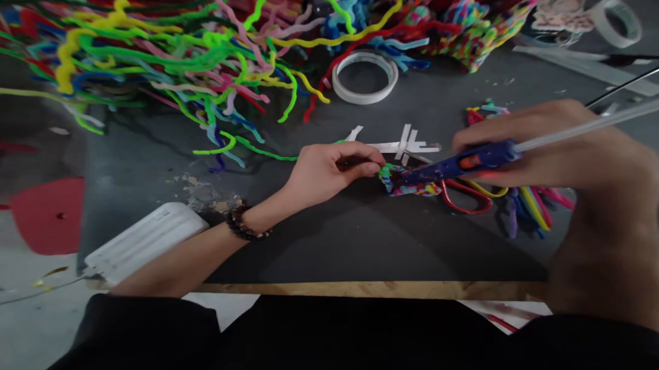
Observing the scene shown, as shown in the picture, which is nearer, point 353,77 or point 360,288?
point 360,288

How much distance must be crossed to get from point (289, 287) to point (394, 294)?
0.153 meters

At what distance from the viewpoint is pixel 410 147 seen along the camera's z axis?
0.925ft

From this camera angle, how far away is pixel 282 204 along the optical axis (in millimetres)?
214

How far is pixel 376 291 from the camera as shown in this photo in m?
0.261

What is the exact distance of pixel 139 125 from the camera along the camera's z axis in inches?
11.66

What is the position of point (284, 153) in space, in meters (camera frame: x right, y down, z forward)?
(-0.065, -0.060, 0.287)

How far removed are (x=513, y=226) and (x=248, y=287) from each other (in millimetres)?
400

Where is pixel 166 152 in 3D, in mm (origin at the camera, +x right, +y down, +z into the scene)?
(-237, -62, 291)

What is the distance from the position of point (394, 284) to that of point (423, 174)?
220 mm

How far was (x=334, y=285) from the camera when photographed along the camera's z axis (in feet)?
0.858

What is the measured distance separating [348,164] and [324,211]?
9.4cm

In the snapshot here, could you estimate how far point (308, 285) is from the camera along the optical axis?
261 mm

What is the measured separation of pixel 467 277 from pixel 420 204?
159 millimetres

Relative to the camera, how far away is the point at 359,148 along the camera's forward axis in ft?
0.731

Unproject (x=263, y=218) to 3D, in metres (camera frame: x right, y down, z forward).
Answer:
(-0.075, 0.051, 0.216)

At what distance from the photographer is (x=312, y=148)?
211 millimetres

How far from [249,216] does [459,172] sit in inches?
8.62

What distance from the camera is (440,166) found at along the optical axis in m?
0.175
